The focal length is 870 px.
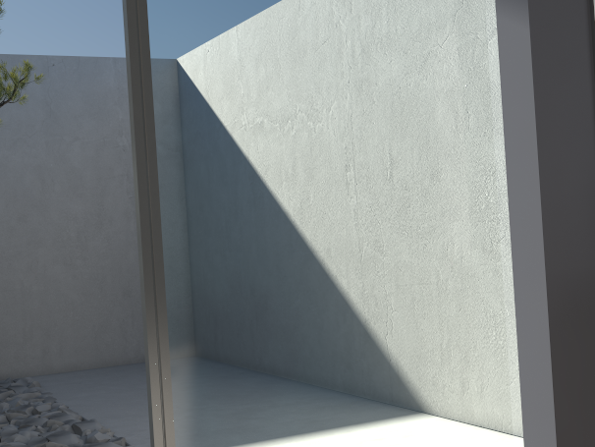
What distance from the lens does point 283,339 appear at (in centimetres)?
177

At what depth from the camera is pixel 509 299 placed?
6.80 feet

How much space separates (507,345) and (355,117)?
651mm

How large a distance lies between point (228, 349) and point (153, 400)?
0.18 m

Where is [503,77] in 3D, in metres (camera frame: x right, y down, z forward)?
(0.47, -0.34, 2.06)

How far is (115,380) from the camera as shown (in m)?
6.78

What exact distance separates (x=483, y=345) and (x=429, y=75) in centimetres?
63

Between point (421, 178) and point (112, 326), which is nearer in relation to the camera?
point (421, 178)

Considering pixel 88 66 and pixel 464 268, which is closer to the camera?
pixel 464 268

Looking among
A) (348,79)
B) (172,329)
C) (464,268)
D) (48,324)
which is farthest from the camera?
(48,324)

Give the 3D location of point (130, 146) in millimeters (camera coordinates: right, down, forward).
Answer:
(-1507, -691, 7734)

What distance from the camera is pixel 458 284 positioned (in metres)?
2.00

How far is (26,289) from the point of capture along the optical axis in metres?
7.22

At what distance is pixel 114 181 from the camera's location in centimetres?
765

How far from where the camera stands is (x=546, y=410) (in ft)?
6.53

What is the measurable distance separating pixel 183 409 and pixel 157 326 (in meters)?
0.17

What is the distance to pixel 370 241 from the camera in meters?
1.89

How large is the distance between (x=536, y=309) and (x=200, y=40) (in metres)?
0.96

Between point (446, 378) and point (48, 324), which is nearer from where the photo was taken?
point (446, 378)

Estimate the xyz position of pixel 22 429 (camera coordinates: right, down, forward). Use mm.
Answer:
(-1645, 1235, 5059)

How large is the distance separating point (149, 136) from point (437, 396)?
2.85 ft

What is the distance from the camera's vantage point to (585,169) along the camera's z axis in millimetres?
2045

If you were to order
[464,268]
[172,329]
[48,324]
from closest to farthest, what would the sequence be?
[172,329]
[464,268]
[48,324]
